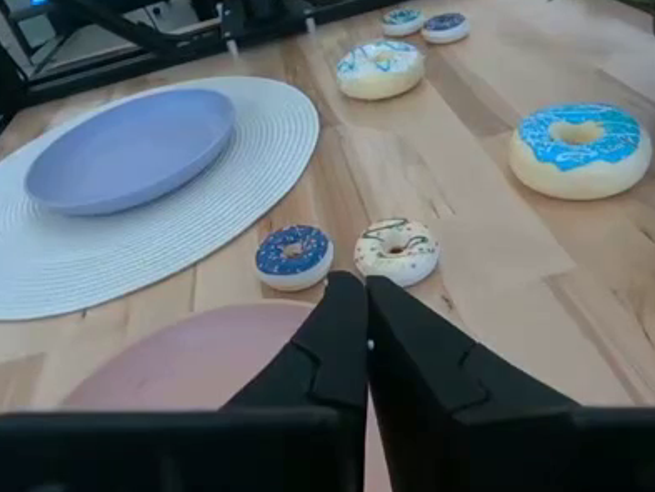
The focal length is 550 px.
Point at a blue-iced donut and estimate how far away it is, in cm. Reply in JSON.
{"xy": [294, 259], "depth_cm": 32.4}
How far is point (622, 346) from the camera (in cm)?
24.5
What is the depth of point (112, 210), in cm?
42.4
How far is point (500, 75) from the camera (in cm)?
48.5
